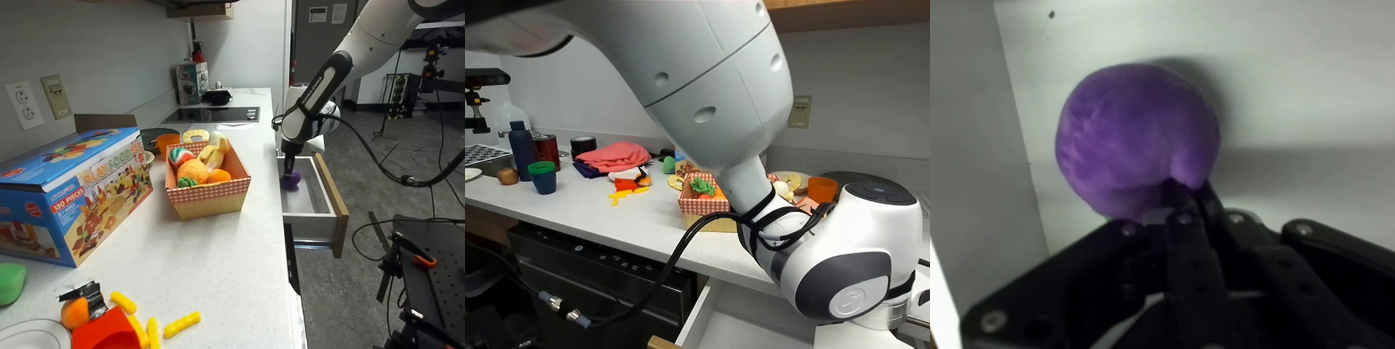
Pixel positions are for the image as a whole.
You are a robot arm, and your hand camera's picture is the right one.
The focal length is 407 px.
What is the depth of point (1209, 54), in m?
0.189
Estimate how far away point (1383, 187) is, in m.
0.203
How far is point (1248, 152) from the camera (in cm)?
20.7
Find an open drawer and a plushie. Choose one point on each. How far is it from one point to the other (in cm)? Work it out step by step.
Open drawer: at (1334, 54), depth ≈ 18.2 cm
Plushie: at (1135, 127), depth ≈ 14.6 cm
Offset across the image ≈ 9.8 cm
Depth offset = 18.2 - 14.6 = 3.6 cm
Distance = √(offset across the image² + depth offset²) = √(9.8² + 3.6²) = 10.4 cm
